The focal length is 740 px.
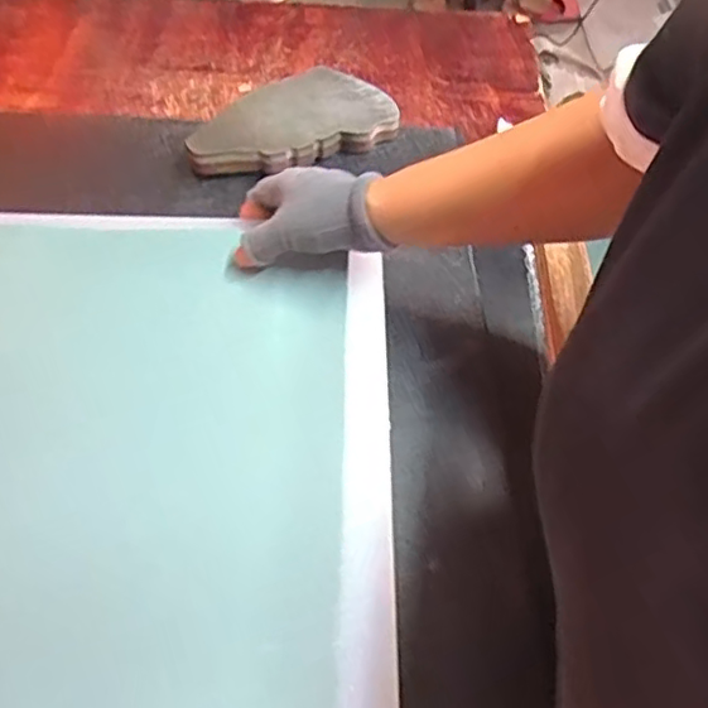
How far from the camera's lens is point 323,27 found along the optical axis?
819 millimetres

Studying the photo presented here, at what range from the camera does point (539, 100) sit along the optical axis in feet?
2.436

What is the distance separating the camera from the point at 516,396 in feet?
1.677

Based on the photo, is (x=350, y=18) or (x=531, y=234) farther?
(x=350, y=18)

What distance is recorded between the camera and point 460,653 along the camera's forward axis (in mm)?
401

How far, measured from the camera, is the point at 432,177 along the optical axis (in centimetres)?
46.9

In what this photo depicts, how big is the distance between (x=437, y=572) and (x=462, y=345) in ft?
0.565

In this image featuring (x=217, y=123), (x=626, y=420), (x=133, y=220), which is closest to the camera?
(x=626, y=420)

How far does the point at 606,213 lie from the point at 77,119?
1.609 ft

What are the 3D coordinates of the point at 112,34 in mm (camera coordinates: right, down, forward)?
(-258, -342, 787)

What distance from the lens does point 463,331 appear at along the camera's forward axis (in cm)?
54.1

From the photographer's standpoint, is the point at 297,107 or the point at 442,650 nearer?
the point at 442,650

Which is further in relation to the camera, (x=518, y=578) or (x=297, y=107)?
(x=297, y=107)

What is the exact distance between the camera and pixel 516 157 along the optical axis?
443 millimetres

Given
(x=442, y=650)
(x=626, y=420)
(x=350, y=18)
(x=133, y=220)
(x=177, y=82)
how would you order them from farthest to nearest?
1. (x=350, y=18)
2. (x=177, y=82)
3. (x=133, y=220)
4. (x=442, y=650)
5. (x=626, y=420)

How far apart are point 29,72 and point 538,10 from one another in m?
1.825

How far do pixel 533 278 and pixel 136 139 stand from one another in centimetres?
37.4

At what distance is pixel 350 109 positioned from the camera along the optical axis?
676mm

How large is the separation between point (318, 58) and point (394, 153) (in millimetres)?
179

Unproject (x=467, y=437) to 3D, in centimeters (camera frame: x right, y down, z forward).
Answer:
(7.6, 5.5, 49.4)

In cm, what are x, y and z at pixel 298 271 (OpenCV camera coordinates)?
(-3.9, -5.9, 52.7)

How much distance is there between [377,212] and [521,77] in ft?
1.296

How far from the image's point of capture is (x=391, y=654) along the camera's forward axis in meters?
0.397
